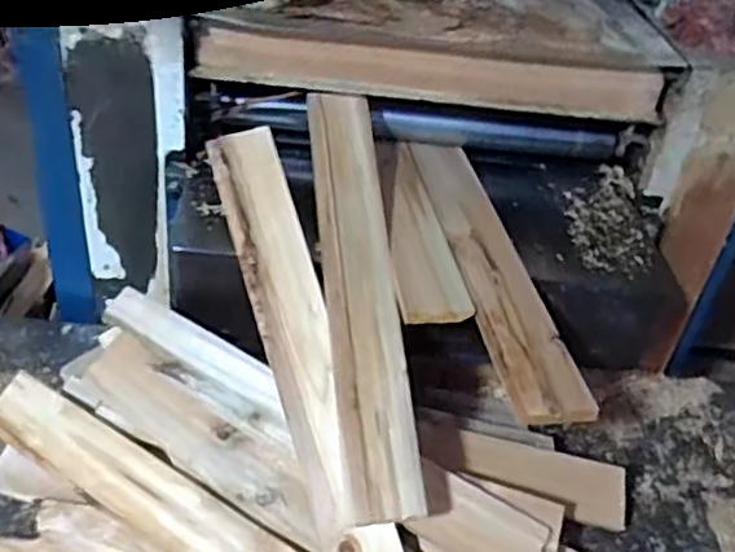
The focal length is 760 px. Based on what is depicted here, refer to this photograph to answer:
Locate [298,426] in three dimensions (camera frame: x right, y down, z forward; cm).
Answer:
(-6.4, 13.9, 70.6)

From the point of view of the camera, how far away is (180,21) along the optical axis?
0.795m

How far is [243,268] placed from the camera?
2.458 feet

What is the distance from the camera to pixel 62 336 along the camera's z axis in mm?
1004

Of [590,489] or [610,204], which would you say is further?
[610,204]

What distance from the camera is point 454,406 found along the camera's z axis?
0.926 metres

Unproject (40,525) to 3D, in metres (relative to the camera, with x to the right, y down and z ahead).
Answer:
(-0.316, 0.241, 0.739)

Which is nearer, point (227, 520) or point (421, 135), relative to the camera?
point (227, 520)

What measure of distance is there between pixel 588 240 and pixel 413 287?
0.241 metres

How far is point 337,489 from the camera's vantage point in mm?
689

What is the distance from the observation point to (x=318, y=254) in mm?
777

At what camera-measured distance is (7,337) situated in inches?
38.76

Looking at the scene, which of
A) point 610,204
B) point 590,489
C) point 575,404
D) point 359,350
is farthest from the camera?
point 610,204

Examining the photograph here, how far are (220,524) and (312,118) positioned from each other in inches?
17.14

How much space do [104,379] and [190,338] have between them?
9.2 cm

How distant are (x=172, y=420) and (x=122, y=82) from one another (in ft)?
1.213

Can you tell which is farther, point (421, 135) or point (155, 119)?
point (421, 135)

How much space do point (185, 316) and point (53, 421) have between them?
0.540 ft

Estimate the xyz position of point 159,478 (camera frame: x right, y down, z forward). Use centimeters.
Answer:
(-19.6, 19.1, 72.1)

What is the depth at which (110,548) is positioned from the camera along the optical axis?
2.400 feet

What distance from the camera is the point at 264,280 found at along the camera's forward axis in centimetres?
74.9

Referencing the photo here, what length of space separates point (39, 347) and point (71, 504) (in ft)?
0.977

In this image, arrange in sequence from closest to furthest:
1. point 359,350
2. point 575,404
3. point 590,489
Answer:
point 575,404 < point 359,350 < point 590,489
